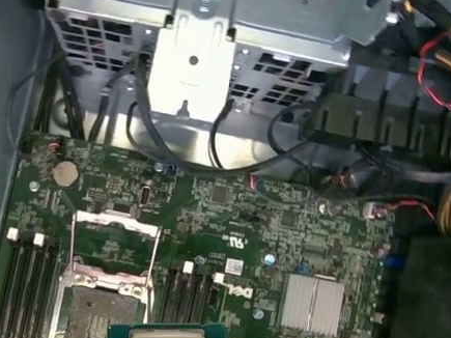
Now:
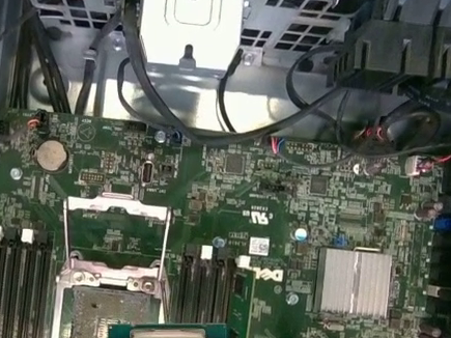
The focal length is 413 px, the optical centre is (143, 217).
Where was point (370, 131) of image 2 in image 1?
[335, 178]
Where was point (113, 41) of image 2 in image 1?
[126, 83]
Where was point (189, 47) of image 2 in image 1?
[185, 102]
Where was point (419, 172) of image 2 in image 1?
[374, 216]
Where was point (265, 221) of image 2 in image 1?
[241, 245]
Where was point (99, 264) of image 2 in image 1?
[96, 269]
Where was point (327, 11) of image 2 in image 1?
[301, 79]
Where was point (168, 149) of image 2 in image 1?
[164, 178]
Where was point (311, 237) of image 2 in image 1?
[279, 263]
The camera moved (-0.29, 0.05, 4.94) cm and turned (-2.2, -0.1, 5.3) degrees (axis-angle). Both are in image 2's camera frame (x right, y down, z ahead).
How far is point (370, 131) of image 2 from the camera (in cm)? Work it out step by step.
Match in image 1: (335, 178)
Lens distortion: small
Corrected for the turn = (335, 178) rotated by (2.2, 0.1, -5.3) degrees = (332, 144)
Disparity in x = 332 - 370 = -38 px
Pixels from centre = 332 - 143 = 189 px
Depth = (focal length × move right - pixels from centre × move ahead) / disparity = (413 × (-0.29) - 189 × 4.94) / (-38) = (-119.77 - 933.66) / (-38) = -1053.43 / (-38) = 27.7 cm
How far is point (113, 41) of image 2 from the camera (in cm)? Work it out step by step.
Match in image 1: (126, 83)
Lens distortion: small
Corrected for the turn = (126, 83) rotated by (2.2, 0.1, -5.3) degrees = (113, 67)
Disparity in y = 67 - 41 = 26 px
Pixels from centre = 67 - 217 = -150 px
Depth = (focal length × move down - pixels from centre × move ahead) / disparity = (413 × 0.05 - (-150) × 4.94) / 26 = (20.65 - (-741)) / 26 = 761.65 / 26 = 29.3 cm
